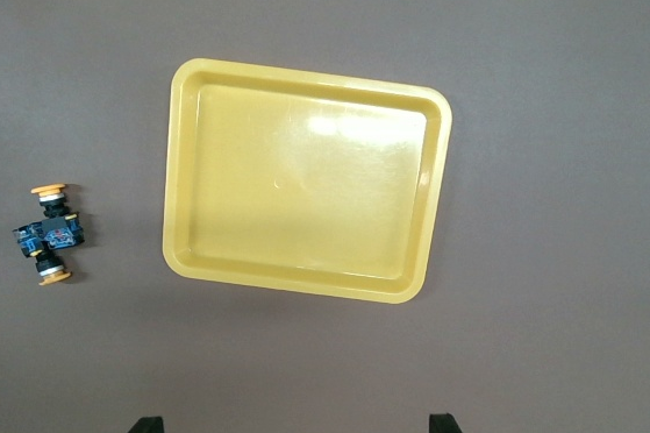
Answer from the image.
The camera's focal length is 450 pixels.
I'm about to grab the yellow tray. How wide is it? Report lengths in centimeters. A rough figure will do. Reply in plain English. Around 33 centimeters, I'd say.
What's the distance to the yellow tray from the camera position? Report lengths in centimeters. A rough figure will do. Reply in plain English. I'd say 57 centimeters.
